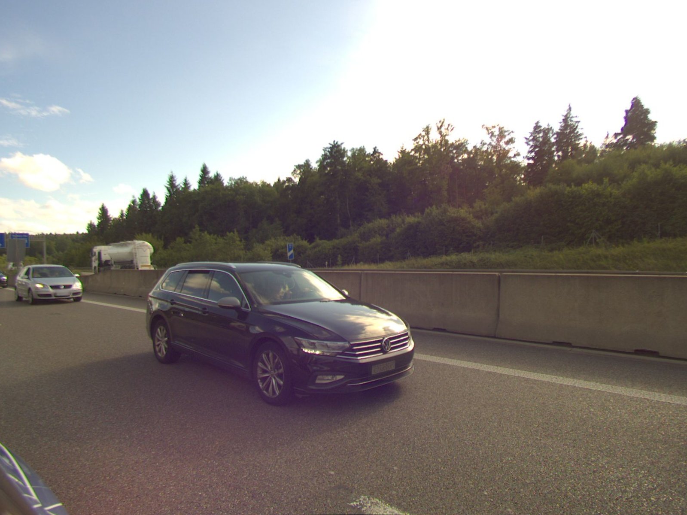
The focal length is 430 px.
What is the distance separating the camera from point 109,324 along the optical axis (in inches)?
427

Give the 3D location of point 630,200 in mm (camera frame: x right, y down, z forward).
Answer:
(21929, -4203, 31858)

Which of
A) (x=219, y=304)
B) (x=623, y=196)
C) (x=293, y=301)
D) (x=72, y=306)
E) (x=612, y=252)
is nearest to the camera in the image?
(x=219, y=304)

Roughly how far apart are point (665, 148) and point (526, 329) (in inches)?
1970

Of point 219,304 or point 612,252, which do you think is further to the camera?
point 612,252

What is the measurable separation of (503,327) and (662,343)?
94.6 inches

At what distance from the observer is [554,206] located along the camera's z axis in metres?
33.8

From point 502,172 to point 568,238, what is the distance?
3794 cm

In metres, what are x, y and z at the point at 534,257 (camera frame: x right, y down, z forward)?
(12.86, 0.00, 28.40)

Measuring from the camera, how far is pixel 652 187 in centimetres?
3061

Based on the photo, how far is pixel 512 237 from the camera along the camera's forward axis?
36011 millimetres

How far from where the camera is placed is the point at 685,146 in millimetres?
44462

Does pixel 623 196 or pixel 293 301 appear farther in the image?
pixel 623 196

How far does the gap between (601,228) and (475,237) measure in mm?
10250

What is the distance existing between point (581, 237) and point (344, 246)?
26.7 meters

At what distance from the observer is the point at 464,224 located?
1565 inches

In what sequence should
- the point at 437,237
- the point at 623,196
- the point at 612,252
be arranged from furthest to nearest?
1. the point at 437,237
2. the point at 623,196
3. the point at 612,252

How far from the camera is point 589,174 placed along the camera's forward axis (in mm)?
49623

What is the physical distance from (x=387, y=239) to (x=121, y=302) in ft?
120

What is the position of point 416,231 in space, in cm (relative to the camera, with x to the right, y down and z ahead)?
(790, -264, 4563)

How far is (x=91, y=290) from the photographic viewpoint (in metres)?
23.3

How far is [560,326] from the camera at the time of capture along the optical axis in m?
7.11

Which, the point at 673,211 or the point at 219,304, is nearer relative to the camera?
the point at 219,304
